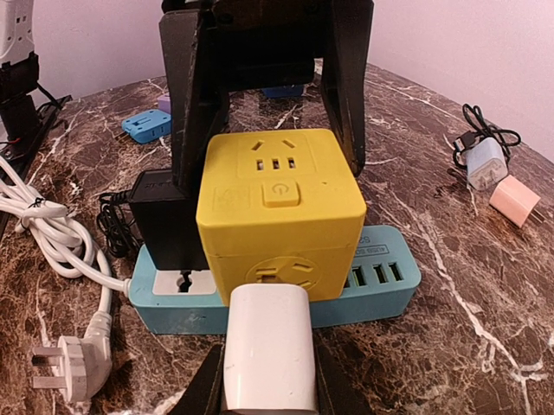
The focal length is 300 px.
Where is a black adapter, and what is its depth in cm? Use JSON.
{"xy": [164, 213], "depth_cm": 12.6}
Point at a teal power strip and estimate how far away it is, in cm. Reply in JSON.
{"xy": [383, 280], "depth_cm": 14.4}
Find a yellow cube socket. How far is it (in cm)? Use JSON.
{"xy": [281, 212], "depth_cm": 9.7}
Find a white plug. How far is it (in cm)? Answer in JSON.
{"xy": [487, 169], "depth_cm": 23.4}
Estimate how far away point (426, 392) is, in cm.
12.2
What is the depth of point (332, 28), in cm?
10.4
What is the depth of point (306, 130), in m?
0.13
